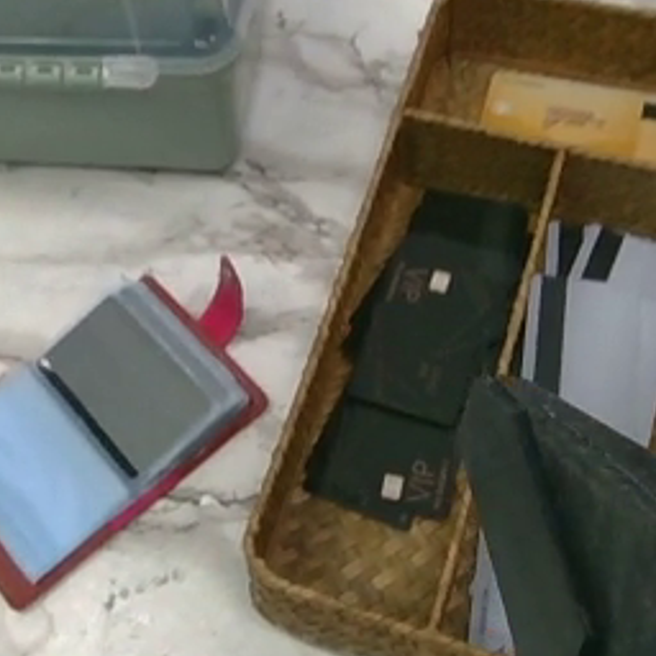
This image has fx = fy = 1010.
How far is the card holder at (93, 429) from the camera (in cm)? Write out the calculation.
True span ≈ 9.6 cm
Edge pixels: (51, 350), (166, 491)
Apparent span = √((166 - 51)² + (491 - 350)²) = 182 px
Depth = focal length × true span / apparent span = 1010 × 9.6 / 182 = 53.3 cm
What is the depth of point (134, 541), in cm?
48.2
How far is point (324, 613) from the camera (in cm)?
40.5
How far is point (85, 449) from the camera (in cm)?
49.5
